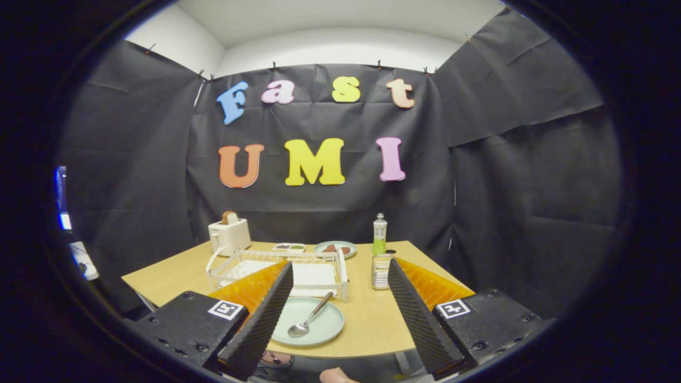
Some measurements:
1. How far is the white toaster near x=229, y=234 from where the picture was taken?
Around 70.3 cm
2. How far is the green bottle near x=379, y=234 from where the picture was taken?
Around 80.8 cm
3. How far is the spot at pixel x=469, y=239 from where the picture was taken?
Around 90.5 cm
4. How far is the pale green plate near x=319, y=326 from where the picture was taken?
Around 30.5 cm
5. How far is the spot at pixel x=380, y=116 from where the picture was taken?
Around 109.2 cm
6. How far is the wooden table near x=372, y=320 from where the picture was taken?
Around 32.7 cm
